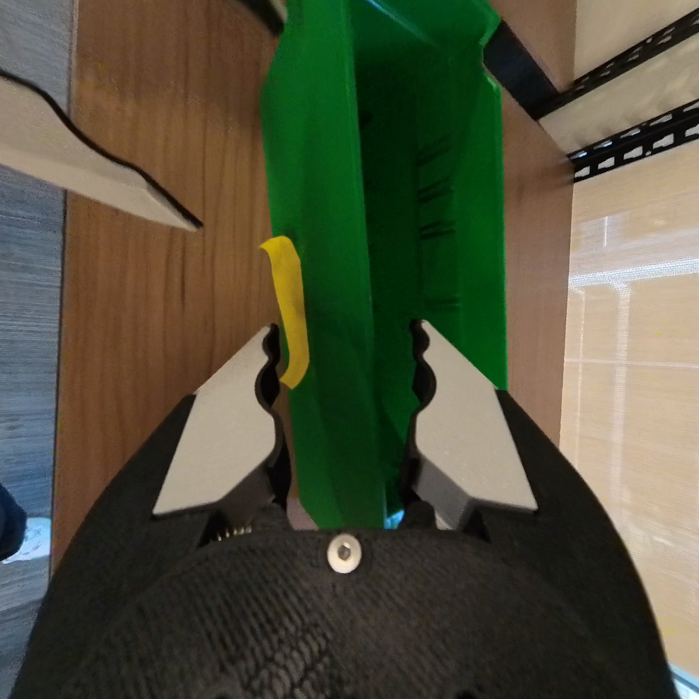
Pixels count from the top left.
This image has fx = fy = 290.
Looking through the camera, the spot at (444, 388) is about 9.1 centimetres away.
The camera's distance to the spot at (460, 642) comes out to 4.1 centimetres.
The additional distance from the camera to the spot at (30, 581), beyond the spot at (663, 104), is 55.3 centimetres.
